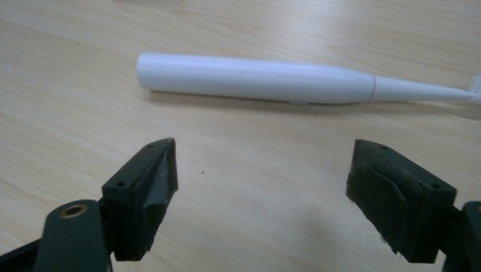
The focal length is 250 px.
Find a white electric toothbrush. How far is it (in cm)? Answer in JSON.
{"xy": [255, 79], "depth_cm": 15.6}
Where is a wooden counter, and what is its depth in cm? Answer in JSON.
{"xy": [85, 113], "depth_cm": 17.4}
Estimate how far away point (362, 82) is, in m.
0.152
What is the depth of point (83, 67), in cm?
19.8
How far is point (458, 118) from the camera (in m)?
0.155
